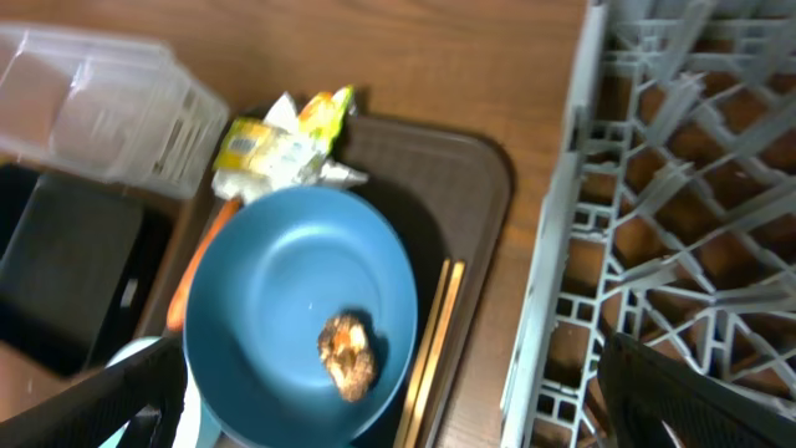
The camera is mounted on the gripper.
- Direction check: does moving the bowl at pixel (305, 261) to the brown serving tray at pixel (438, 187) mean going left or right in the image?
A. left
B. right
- B
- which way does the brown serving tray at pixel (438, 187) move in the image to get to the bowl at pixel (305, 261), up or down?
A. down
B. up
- A
